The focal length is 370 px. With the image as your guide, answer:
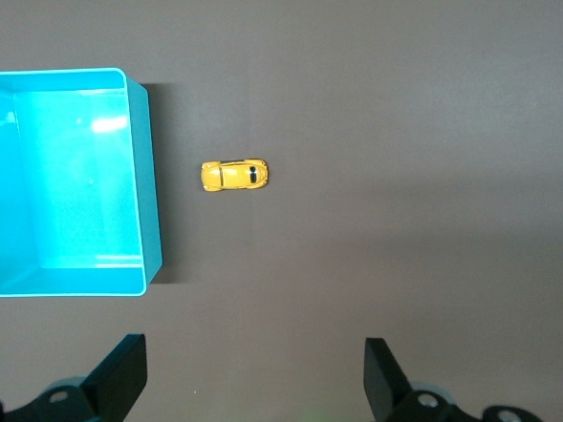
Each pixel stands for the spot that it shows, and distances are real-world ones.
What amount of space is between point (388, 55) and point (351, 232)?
0.927 ft

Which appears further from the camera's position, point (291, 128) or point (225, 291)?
point (225, 291)

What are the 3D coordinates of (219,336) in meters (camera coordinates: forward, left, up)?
(0.661, 0.112, -0.227)

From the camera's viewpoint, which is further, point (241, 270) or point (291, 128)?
point (241, 270)

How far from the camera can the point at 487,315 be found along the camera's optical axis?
2.107 ft

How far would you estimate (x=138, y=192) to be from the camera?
526 millimetres

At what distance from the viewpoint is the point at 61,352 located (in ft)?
2.211

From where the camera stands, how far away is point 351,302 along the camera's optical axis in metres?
0.644

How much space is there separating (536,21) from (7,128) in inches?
32.69

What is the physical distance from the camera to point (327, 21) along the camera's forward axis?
0.563 metres

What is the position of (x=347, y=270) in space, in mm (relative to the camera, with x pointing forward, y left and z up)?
(633, -113, -102)

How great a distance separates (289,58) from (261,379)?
1.830 feet

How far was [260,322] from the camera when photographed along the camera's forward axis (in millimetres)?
654

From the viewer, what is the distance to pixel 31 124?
60.2 centimetres

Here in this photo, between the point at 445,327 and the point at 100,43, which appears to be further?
the point at 445,327

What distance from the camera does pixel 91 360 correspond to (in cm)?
67.6

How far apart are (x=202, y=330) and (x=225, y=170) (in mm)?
296

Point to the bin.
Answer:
(150, 177)
